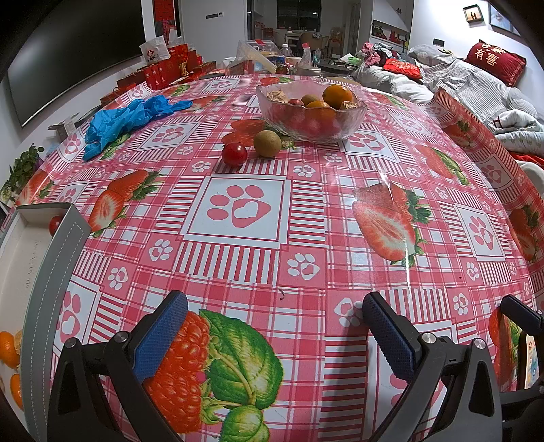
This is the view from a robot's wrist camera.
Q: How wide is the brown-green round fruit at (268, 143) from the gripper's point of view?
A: ~1.0 in.
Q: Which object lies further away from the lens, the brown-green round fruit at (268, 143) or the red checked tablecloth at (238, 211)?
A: The brown-green round fruit.
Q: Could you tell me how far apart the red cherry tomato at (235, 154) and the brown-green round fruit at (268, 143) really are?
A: ~1.2 in.
